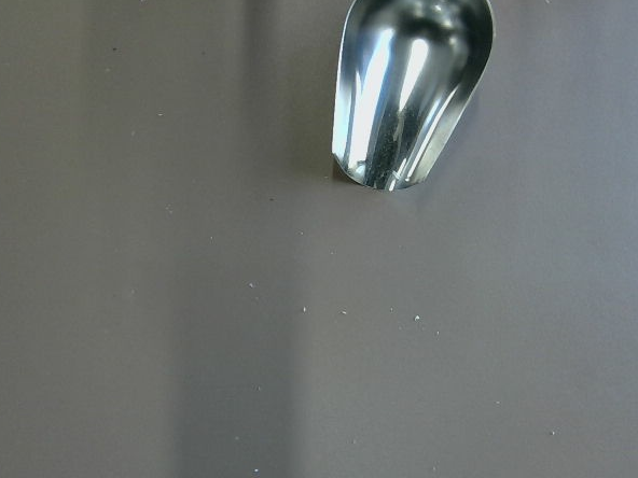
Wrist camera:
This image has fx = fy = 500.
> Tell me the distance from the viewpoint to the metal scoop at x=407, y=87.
34.0 cm
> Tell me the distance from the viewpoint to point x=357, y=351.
36.0 cm
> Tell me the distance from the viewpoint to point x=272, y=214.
36.6 cm
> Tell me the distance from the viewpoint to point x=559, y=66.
35.5 cm
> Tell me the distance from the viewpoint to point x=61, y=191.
37.7 cm
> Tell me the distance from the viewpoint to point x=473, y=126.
35.8 cm
